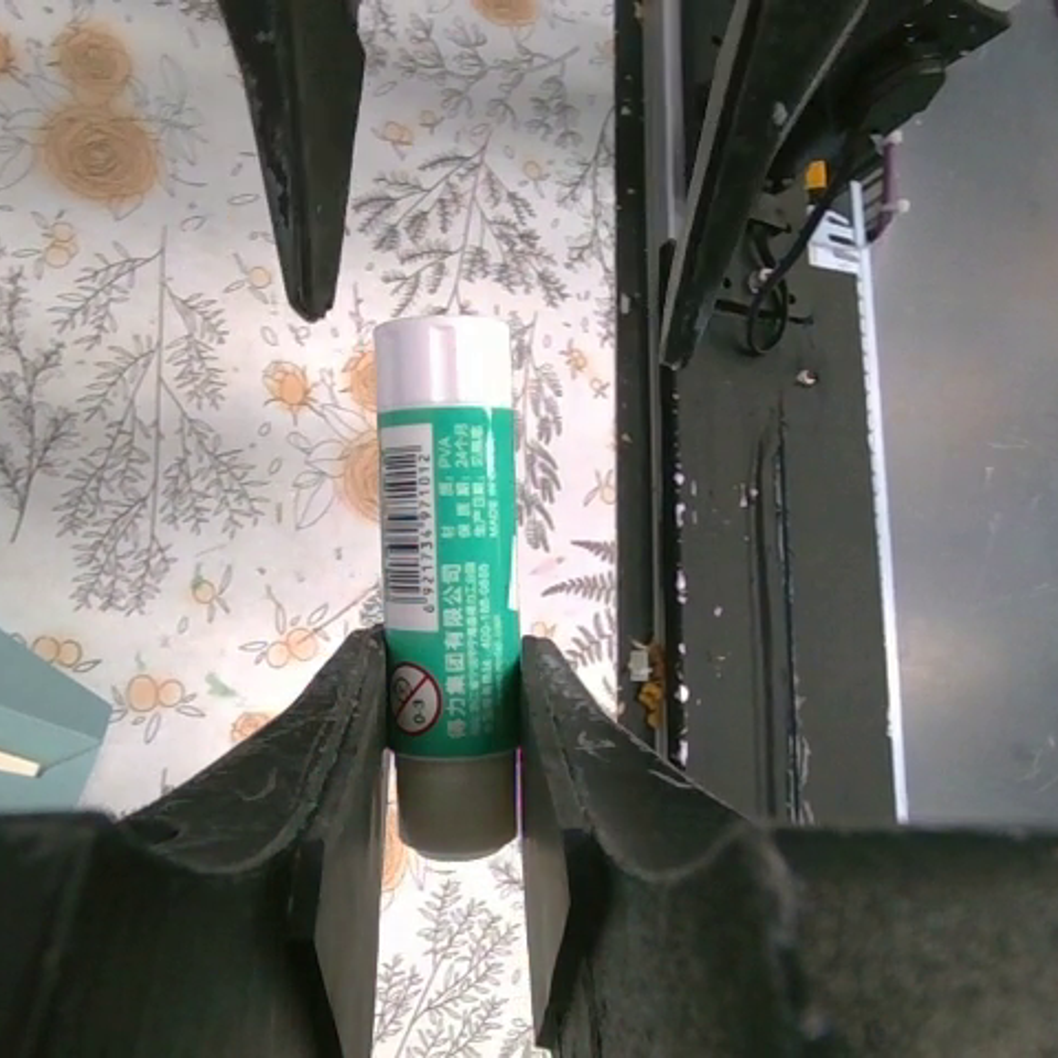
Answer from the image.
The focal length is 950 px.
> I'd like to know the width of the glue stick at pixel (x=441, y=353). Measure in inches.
0.7 inches
